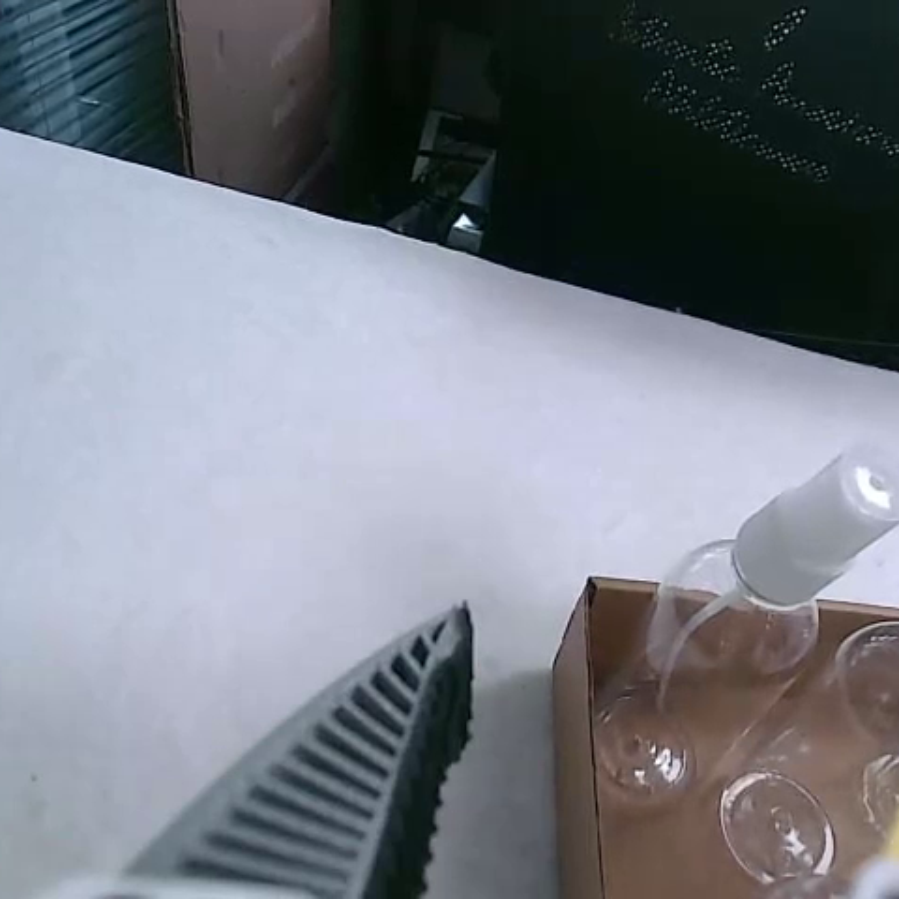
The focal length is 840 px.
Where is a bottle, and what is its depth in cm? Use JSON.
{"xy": [735, 618], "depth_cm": 21.3}
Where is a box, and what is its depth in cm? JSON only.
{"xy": [667, 853], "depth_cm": 26.1}
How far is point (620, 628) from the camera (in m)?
0.270
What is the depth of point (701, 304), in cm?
66.5
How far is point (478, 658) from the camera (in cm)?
30.5
